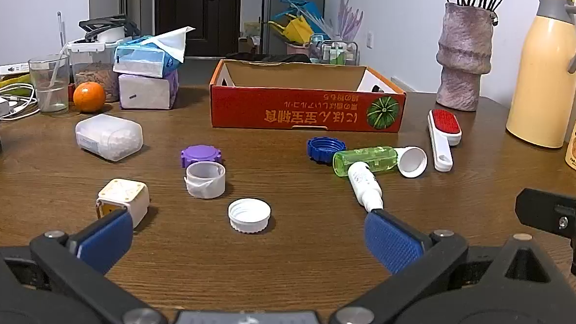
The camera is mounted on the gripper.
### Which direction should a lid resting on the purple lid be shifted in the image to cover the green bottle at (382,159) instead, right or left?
Right.

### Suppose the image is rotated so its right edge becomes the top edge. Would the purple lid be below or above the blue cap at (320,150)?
Below.

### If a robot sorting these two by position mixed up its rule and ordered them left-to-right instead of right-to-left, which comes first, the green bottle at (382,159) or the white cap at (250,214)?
The white cap.

